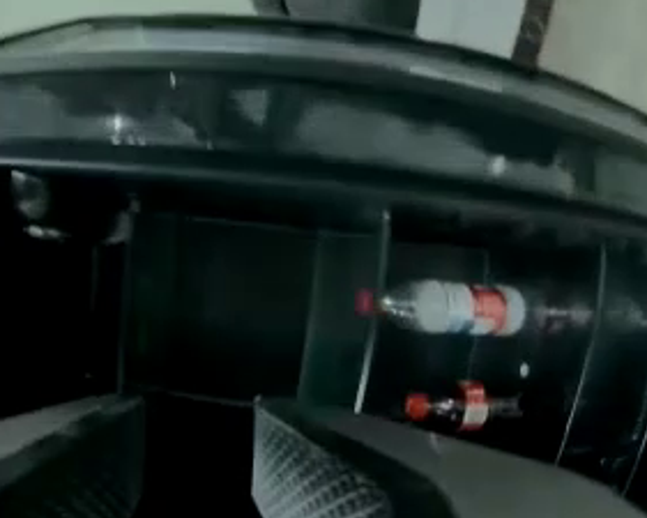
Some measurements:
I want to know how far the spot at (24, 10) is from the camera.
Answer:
Maybe 66.0 centimeters.
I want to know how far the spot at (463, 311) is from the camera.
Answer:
Maybe 45.8 centimeters.
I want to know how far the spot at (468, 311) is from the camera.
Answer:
Maybe 45.9 centimeters.
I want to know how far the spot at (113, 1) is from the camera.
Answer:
Maybe 74.4 centimeters.
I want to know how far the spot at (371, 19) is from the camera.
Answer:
Maybe 72.3 centimeters.
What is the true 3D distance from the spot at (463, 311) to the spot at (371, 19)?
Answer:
About 65.6 centimeters.
